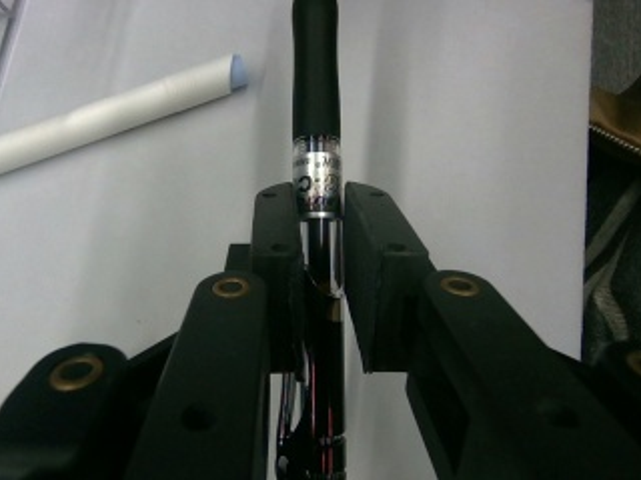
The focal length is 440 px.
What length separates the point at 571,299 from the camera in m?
0.140

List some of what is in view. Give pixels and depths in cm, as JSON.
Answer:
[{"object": "black pen", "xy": [317, 91], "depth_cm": 9.6}]

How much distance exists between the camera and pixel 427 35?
158 mm

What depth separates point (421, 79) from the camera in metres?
0.155

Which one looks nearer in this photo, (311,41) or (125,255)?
(311,41)

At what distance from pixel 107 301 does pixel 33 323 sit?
27 mm

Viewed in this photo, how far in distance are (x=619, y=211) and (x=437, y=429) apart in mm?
165

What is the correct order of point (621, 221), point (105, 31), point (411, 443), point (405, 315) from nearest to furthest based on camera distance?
point (405, 315) → point (411, 443) → point (105, 31) → point (621, 221)

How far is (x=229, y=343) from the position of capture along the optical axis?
0.061 metres

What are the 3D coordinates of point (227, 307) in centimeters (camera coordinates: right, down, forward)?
(-1.5, 1.1, 6.8)

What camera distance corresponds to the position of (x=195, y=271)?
0.145 metres

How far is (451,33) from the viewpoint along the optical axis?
0.158 meters

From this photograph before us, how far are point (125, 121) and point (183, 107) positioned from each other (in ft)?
0.068

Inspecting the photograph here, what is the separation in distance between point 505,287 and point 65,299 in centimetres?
14.7

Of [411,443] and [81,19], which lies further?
[81,19]

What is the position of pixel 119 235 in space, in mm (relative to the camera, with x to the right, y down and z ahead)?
(-71, -2, 148)

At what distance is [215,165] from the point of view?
15.1 centimetres

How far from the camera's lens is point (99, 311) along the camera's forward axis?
14.3 cm
